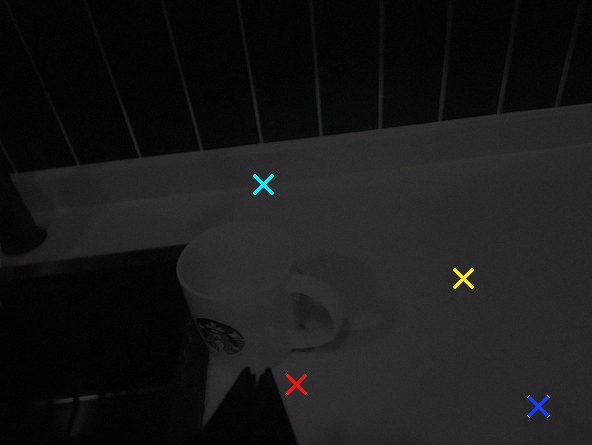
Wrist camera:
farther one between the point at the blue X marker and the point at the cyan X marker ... point at the cyan X marker
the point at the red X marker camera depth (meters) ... 0.32
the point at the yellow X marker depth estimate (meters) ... 0.40
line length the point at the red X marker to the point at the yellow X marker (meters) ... 0.19
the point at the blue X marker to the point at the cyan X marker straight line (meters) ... 0.39
